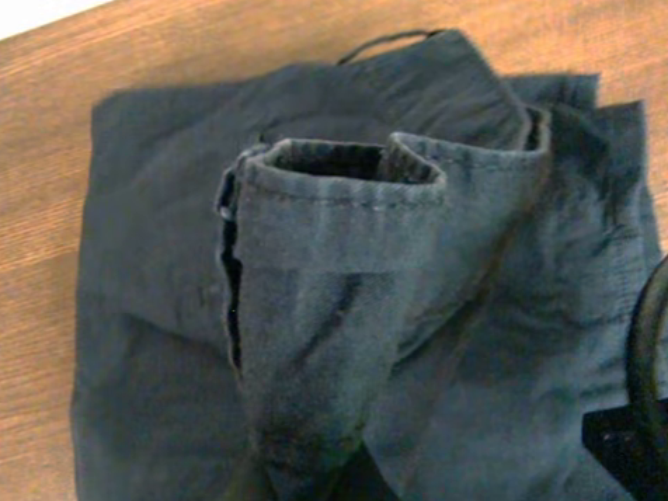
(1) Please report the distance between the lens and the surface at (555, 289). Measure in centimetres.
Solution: 23.9 cm
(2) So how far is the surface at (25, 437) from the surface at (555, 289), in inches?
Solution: 11.9 in
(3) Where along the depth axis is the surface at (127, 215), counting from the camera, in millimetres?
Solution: 256 mm
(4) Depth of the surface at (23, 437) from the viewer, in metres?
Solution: 0.251 m
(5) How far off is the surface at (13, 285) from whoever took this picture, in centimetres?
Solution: 26.1 cm
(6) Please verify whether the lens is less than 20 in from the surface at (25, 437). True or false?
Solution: True
